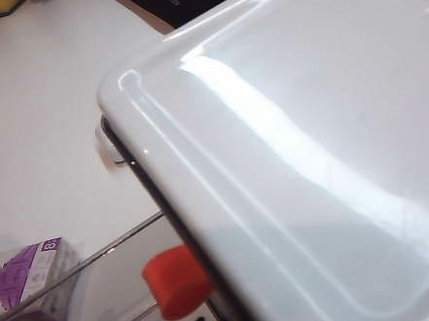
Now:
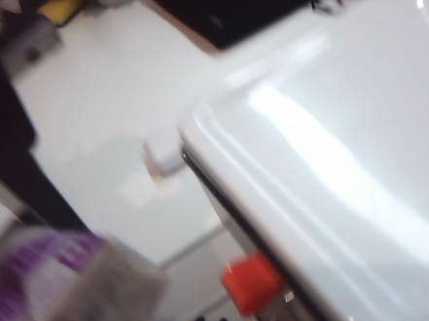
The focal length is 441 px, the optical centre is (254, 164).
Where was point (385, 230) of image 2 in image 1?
[343, 207]
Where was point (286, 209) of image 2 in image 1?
[218, 188]
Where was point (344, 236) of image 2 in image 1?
[290, 219]
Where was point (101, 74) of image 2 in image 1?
[49, 62]
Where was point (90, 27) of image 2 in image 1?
[39, 14]
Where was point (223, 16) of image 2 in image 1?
out of view
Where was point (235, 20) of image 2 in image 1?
out of view
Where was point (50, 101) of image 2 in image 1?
out of view
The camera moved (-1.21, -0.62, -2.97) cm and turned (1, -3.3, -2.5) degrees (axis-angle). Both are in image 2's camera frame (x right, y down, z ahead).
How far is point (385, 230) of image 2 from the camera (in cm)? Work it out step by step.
Same point in image 1: (343, 207)
Lens distortion: small
Without the rotation = (343, 207) rotated by (-1, 3.3, 2.5) degrees = (368, 220)
Disparity in x = 368 - 385 = -17 px
Pixels from centre = 368 - 254 = 114 px
Depth = (focal length * move right - pixels from centre * move ahead) / disparity = (441 * (-1.21) - 114 * (-2.97)) / (-17) = (-533.61 - (-338.58)) / (-17) = -195.03 / (-17) = 11.5 cm
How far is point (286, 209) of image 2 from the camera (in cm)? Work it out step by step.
Same point in image 1: (218, 188)
Lens distortion: small
Without the rotation = (218, 188) rotated by (-1, 3.3, 2.5) degrees = (242, 195)
Disparity in x = 242 - 286 = -44 px
Pixels from centre = 242 - 254 = -12 px
Depth = (focal length * move right - pixels from centre * move ahead) / disparity = (441 * (-1.21) - (-12) * (-2.97)) / (-44) = (-533.61 - 35.64) / (-44) = -569.25 / (-44) = 12.9 cm
